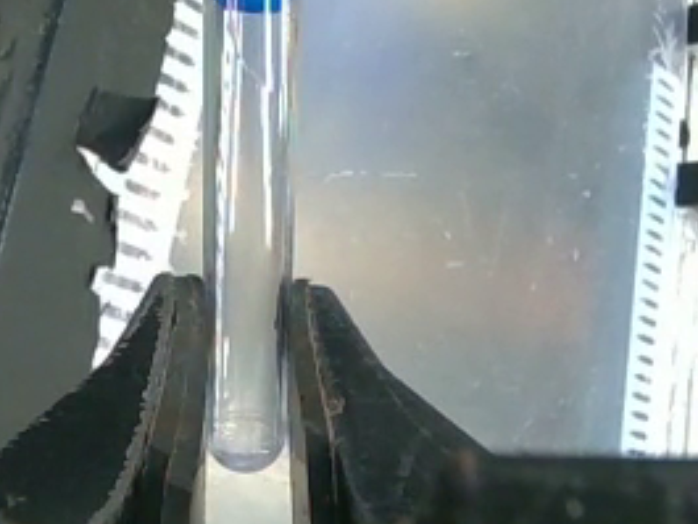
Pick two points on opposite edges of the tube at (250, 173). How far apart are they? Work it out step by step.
Physical span: about 1.1 cm
Opposite edges: (206, 172), (288, 175)
Apparent span = sqrt((288 - 206)^2 + (175 - 172)^2) = 82 px
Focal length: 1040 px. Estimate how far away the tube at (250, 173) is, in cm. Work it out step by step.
Depth = focal length * physical span / apparent span = 1040 * 1.1 / 82 = 14.0 cm
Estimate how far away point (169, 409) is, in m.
0.09
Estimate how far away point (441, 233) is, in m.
0.48
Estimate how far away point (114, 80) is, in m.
0.36
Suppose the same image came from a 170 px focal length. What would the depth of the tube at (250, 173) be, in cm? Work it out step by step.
Depth = focal length * physical span / apparent span = 170 * 1.1 / 82 = 2.3 cm
